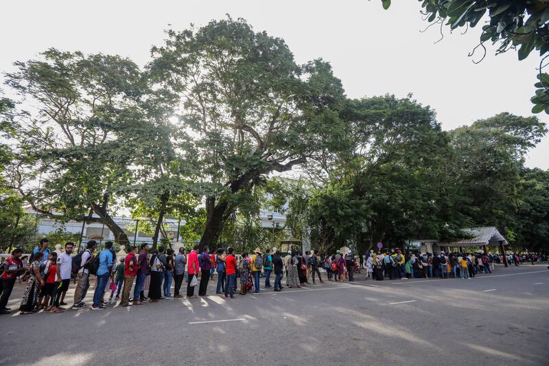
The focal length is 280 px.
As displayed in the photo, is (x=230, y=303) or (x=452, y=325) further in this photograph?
(x=230, y=303)

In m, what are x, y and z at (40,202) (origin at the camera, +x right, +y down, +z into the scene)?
(-13.93, 1.19, 16.78)

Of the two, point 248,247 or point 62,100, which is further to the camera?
point 248,247

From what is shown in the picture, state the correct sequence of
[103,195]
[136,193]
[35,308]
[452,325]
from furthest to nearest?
1. [103,195]
2. [136,193]
3. [35,308]
4. [452,325]

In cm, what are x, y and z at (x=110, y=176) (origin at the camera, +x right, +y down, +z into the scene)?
(-839, -35, 1437)

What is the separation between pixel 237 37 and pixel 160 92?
18.7 ft

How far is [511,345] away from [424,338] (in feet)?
4.59

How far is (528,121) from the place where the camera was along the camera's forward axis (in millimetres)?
29344

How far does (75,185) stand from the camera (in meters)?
15.2

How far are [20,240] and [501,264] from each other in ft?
179

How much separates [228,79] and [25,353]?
16017 mm

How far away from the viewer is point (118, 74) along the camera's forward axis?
16.4 metres

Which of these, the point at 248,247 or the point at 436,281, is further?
the point at 248,247

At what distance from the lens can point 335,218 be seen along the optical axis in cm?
1873

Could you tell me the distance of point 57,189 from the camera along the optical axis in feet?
49.5

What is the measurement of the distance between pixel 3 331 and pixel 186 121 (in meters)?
12.9

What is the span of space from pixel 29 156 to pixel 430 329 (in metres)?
19.9

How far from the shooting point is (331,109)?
1942cm

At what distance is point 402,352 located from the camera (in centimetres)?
459

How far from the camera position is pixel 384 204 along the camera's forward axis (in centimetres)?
2397

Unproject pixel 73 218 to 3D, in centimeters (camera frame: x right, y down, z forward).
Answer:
(-1157, 202, 1622)

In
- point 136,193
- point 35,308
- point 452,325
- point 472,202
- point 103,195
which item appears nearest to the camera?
point 452,325

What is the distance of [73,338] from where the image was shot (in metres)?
5.35
